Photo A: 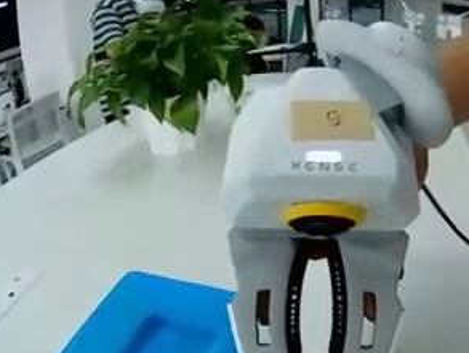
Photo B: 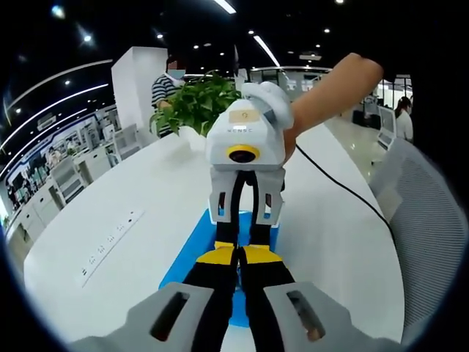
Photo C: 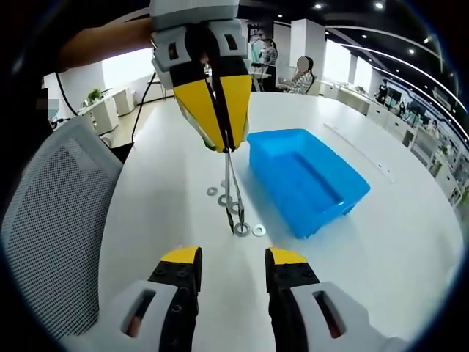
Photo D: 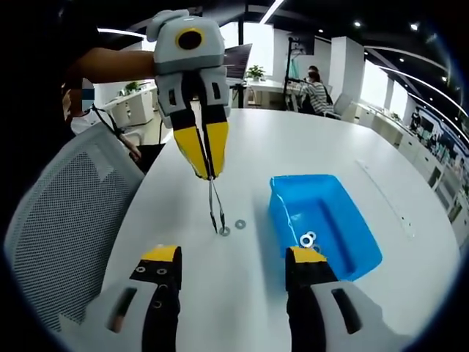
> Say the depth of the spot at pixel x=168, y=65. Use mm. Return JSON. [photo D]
{"result_mm": 121}
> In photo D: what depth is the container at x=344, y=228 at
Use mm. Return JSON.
{"result_mm": 187}
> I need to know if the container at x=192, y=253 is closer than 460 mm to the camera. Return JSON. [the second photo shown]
{"result": true}
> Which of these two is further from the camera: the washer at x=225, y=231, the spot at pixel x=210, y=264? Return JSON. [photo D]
{"result": "washer at x=225, y=231"}
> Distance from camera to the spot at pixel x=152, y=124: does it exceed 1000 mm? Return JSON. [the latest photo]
{"result": true}
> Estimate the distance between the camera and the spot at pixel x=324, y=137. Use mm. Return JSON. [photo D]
{"result_mm": 484}
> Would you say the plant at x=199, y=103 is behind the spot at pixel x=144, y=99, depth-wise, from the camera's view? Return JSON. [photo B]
{"result": false}
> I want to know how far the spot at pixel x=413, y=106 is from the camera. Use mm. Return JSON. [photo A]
{"result_mm": 98}
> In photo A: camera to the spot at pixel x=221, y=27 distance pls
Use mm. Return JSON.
{"result_mm": 627}
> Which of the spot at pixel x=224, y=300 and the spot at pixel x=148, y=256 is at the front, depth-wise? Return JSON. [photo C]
{"result": "spot at pixel x=224, y=300"}
